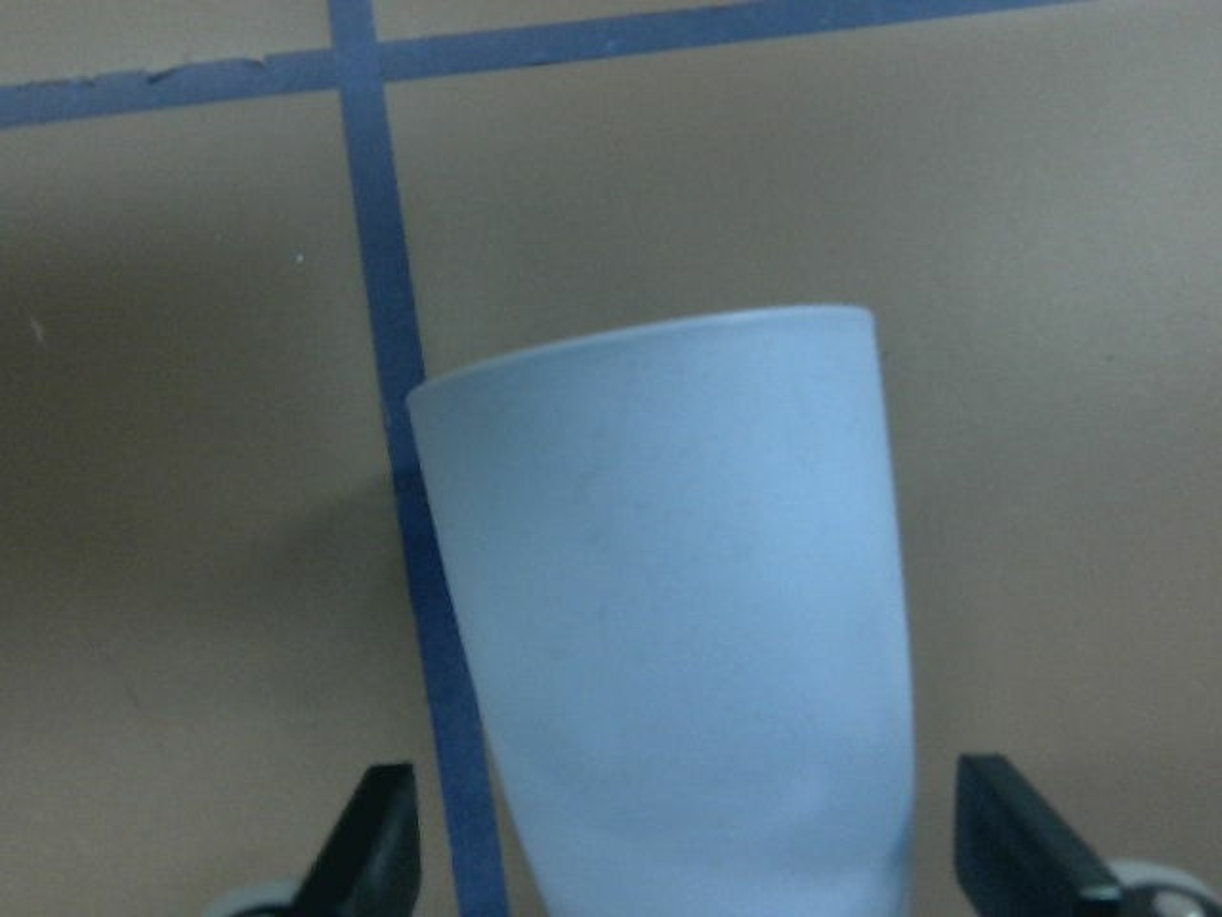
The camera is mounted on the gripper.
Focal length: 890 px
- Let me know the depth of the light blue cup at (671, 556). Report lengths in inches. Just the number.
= 6.2
